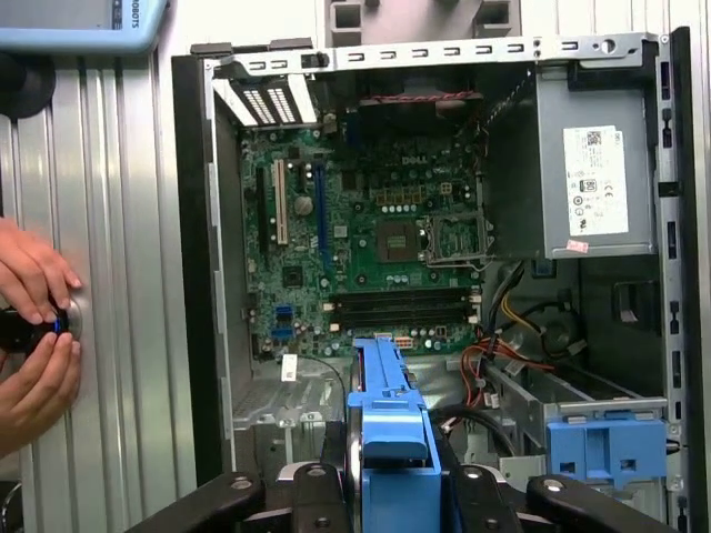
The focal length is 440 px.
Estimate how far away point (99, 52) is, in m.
0.451
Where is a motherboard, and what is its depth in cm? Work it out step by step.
Position in the image: (367, 235)
Edge pixels: (246, 244), (490, 238)
Apparent span = sqrt((490 - 246)^2 + (244 - 238)^2) = 244 px
Actual span: about 25.1 cm
Distance = focal length * actual span / apparent span = 440 * 25.1 / 244 = 45.3 cm
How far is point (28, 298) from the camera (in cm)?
43.0
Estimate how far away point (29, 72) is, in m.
0.470
